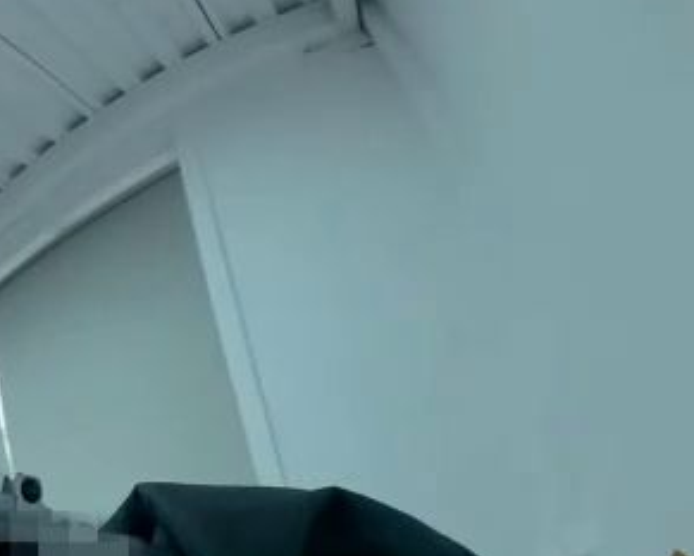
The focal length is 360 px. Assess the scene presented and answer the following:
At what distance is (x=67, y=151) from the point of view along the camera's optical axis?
1.584m

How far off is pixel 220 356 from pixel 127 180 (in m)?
0.994

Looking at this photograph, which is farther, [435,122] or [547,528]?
[435,122]

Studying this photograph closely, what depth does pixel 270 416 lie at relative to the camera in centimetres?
114.2

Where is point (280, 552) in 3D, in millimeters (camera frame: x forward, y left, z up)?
(81, 17, -77)

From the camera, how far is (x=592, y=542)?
794 millimetres

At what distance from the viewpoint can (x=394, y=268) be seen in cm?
123.2

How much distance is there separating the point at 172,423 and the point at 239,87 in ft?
4.886

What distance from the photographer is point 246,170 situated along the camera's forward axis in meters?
1.442

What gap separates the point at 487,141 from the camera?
1210mm

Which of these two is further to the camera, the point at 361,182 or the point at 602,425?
the point at 361,182

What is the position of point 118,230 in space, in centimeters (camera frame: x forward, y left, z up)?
(157.4, 107.2, 28.8)

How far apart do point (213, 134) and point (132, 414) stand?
1.258m

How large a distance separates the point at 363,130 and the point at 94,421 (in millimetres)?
1688

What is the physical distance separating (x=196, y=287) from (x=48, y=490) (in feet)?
4.434

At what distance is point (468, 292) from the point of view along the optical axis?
1.167 metres

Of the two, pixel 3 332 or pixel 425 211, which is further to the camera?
pixel 3 332

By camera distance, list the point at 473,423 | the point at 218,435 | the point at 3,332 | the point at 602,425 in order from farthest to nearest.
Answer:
1. the point at 3,332
2. the point at 218,435
3. the point at 473,423
4. the point at 602,425

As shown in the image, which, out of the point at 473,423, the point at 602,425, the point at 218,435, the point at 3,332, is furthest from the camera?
the point at 3,332

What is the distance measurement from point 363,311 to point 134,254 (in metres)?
1.088

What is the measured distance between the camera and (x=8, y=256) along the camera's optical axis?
154.3 centimetres

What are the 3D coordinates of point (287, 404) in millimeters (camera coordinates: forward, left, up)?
(1150, 197, -421)

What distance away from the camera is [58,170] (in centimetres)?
155.8
